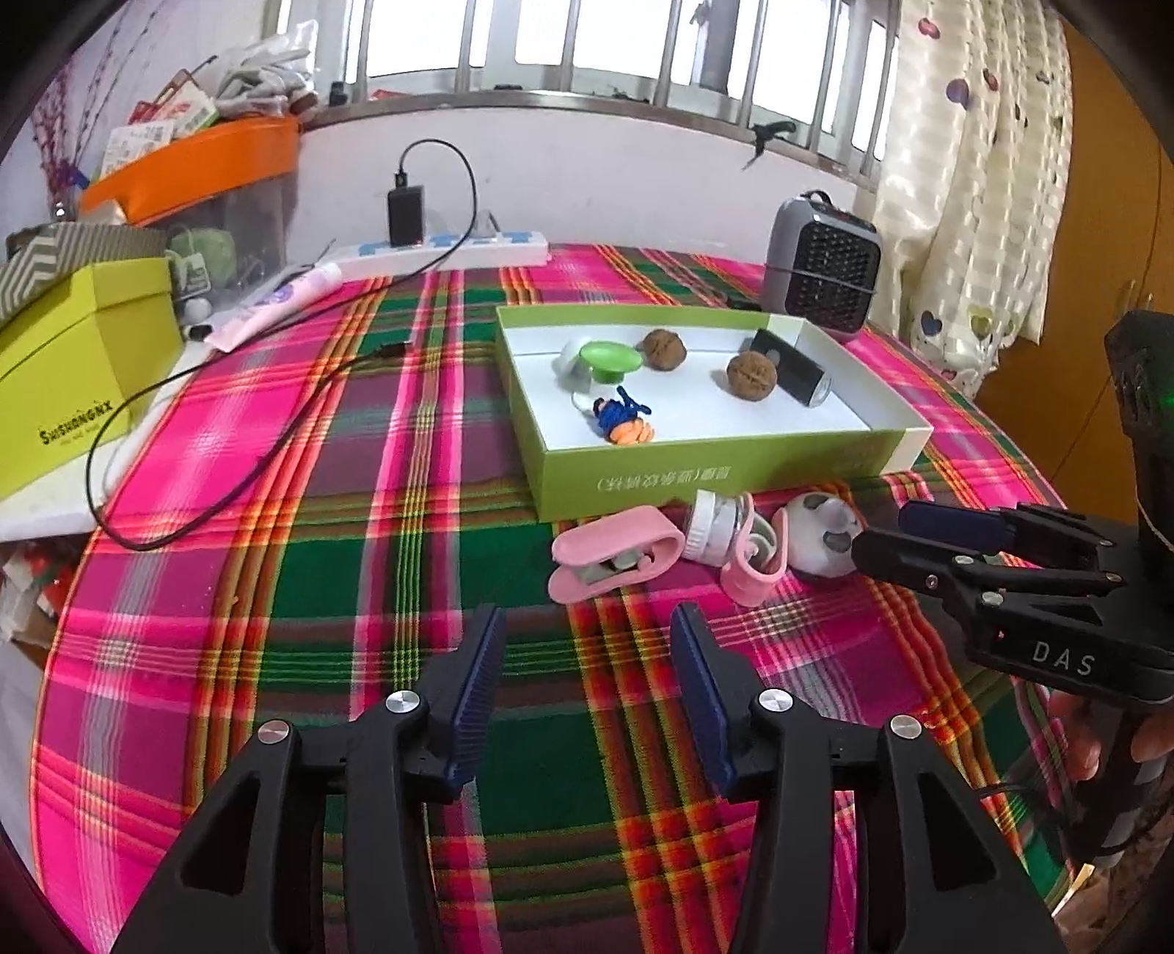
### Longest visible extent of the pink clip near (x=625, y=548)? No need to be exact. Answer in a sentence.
The span of the pink clip near (x=625, y=548) along its longest direction is 5 cm.

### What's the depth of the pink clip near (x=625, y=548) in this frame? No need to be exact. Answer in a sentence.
From the viewpoint of this photo, the pink clip near (x=625, y=548) is 15 cm away.

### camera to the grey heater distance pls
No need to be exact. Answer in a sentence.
The camera is separated from the grey heater by 31 cm.

